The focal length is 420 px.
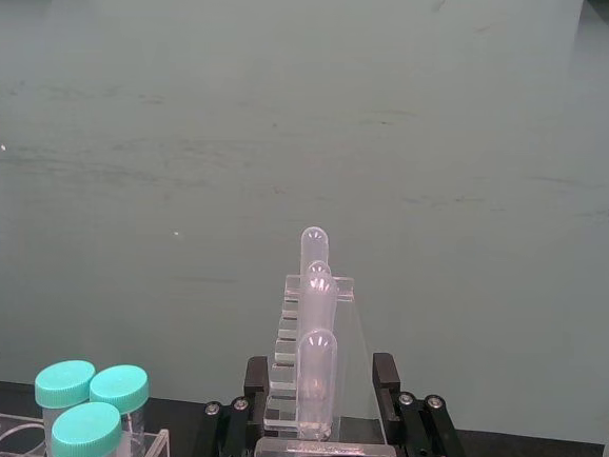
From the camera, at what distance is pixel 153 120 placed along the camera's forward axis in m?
0.695

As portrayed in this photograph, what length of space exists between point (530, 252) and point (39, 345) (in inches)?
37.64

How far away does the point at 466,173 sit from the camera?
672 millimetres

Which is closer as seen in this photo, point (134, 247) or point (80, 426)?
point (80, 426)

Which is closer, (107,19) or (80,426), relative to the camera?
(80,426)

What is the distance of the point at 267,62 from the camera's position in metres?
0.654

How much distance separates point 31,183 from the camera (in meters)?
0.743

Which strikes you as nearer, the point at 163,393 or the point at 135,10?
the point at 135,10

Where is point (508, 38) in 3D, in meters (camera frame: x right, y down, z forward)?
(0.305, -0.285, 0.618)

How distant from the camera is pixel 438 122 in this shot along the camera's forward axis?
0.655 m

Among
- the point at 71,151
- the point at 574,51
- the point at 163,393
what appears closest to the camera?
the point at 574,51

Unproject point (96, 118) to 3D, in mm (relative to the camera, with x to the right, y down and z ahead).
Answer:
(-355, -188, 702)

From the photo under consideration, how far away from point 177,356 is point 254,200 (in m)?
0.365

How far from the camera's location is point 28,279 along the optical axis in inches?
31.40

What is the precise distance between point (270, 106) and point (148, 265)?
14.63 inches

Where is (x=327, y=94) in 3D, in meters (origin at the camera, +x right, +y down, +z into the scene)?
(0.036, -0.214, 0.659)

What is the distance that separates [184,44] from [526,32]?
52.3 centimetres

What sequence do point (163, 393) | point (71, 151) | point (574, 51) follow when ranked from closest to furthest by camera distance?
point (574, 51) → point (71, 151) → point (163, 393)

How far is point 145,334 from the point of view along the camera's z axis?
817mm

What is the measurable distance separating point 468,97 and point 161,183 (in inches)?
20.76

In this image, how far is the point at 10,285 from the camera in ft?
2.637

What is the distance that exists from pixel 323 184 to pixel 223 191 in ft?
0.571

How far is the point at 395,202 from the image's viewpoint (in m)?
0.698
